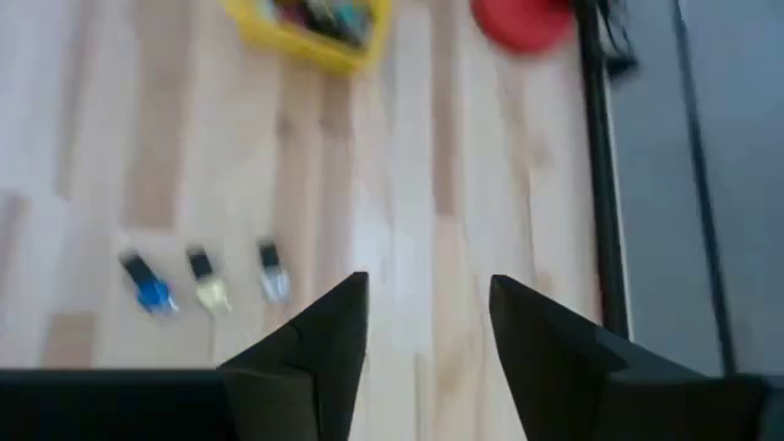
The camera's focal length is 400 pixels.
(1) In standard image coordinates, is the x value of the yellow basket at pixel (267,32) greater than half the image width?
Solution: no
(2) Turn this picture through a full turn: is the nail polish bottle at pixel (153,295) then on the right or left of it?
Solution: left
